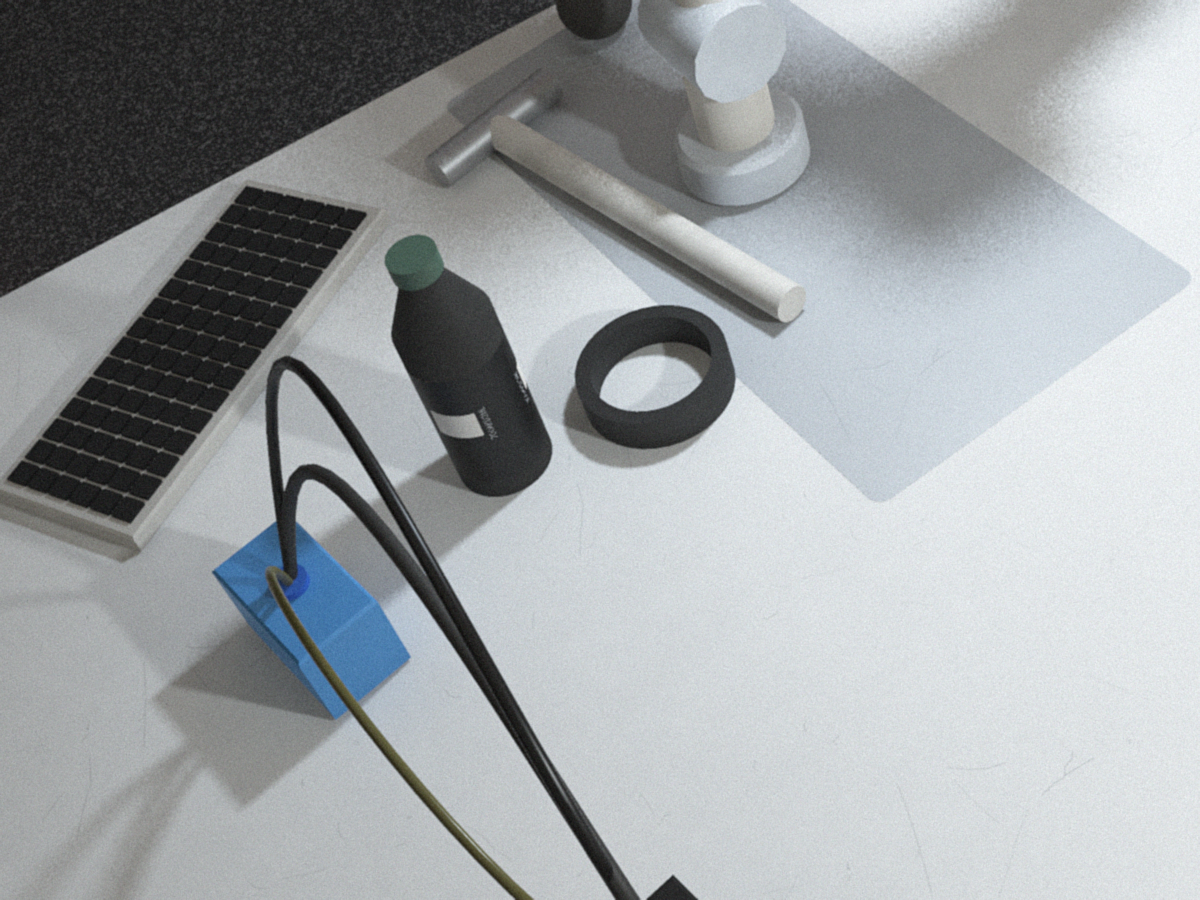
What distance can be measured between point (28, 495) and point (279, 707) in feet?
0.87

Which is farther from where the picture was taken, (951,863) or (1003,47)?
(1003,47)

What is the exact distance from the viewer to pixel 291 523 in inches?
40.51

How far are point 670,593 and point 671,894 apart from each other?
25.9 centimetres

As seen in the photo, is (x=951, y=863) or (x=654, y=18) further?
(x=654, y=18)

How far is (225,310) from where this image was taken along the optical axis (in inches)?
50.59

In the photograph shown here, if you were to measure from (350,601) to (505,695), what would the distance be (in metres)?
0.34

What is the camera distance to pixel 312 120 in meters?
2.89

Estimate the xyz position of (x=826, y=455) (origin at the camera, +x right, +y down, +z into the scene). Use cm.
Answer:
(13.2, 0.3, 109.5)

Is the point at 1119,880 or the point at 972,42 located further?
the point at 972,42

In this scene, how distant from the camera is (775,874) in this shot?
936 mm

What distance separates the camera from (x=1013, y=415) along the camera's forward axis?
1.08 metres

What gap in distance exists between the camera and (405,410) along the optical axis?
1.21 meters

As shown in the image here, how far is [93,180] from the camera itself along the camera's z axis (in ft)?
9.62

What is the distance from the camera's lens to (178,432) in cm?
122.1

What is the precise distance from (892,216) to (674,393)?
18.9cm

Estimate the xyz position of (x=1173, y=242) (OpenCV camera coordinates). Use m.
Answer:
(0.345, -0.125, 1.130)
